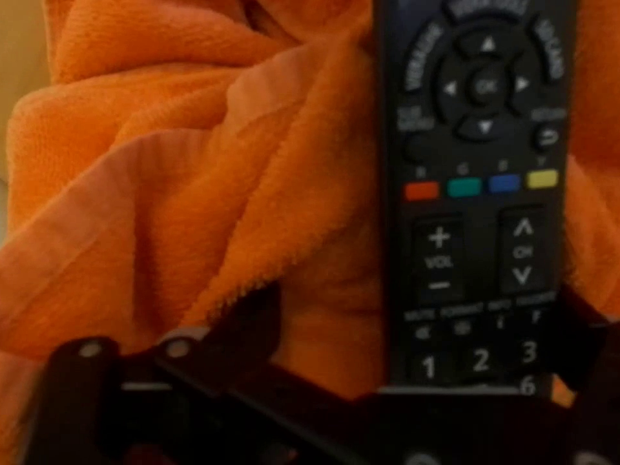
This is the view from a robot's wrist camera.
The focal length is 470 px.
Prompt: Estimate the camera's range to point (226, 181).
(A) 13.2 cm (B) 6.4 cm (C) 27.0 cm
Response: A

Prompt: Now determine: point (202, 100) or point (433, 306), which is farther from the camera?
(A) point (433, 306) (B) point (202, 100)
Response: B

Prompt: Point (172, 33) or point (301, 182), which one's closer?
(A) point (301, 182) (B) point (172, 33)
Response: A

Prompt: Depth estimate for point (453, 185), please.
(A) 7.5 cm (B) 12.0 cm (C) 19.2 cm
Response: B

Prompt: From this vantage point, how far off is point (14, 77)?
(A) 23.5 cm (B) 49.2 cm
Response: A

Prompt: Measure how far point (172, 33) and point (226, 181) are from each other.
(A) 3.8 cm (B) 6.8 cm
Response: B

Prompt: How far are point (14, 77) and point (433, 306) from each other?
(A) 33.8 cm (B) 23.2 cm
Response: B

